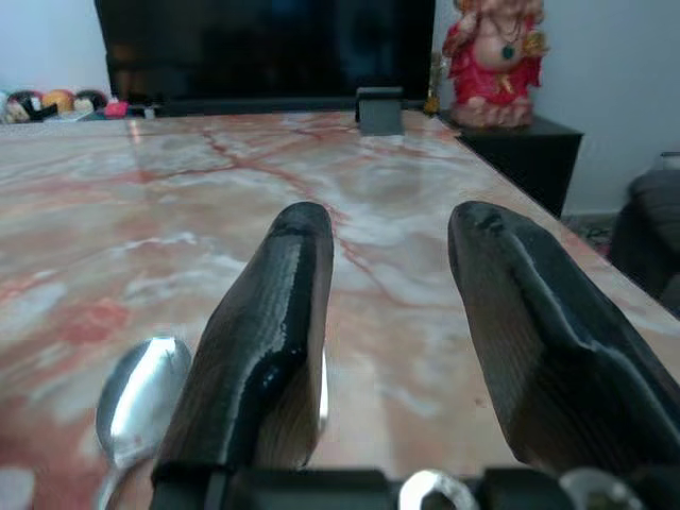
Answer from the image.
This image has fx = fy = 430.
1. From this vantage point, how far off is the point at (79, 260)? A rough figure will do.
0.31 meters
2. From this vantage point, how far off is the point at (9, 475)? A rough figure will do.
0.16 meters
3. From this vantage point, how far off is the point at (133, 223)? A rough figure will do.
0.36 meters
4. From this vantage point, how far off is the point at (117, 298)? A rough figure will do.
0.26 meters
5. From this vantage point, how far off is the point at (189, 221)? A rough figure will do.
0.36 meters
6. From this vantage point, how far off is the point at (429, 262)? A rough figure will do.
0.29 meters
